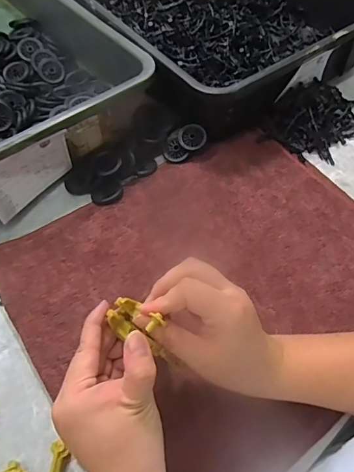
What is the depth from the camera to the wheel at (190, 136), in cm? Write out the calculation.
Edges: (177, 137), (207, 137)
Actual size parallel to the image plane ≈ 3.8 cm
Size in pixels = 207 − 177 = 30 px
Focal length ≈ 420 px
Distance = focal length × actual size / size in pixels = 420 × 3.8 / 30 = 53.2 cm
